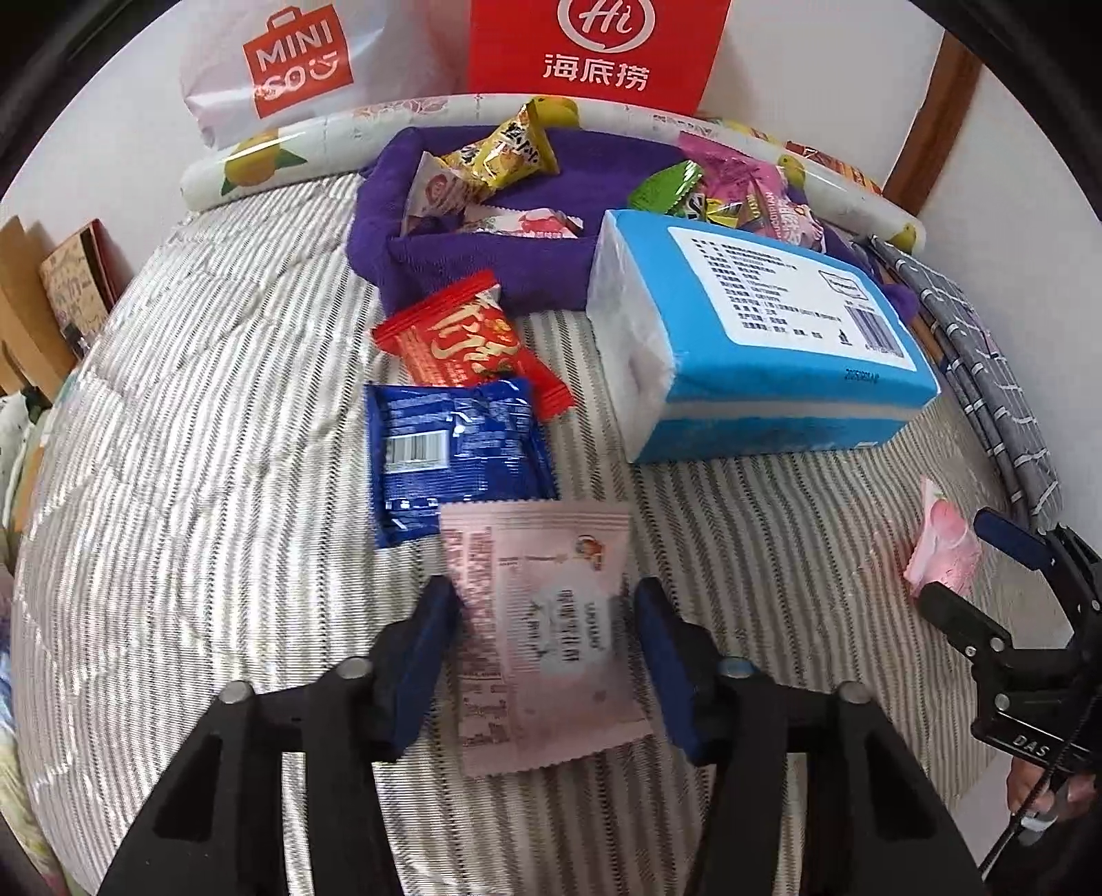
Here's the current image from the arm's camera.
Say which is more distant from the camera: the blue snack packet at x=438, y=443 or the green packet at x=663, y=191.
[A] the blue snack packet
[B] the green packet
B
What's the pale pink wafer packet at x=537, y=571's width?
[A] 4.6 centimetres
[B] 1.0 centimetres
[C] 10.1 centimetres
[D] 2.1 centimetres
A
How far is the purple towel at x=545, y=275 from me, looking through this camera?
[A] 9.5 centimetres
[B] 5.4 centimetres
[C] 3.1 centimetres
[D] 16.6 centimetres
D
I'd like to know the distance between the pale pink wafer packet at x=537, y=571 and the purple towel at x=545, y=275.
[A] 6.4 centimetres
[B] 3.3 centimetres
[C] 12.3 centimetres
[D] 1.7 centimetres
C
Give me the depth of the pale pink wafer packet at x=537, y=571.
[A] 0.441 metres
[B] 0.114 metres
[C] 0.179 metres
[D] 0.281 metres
B
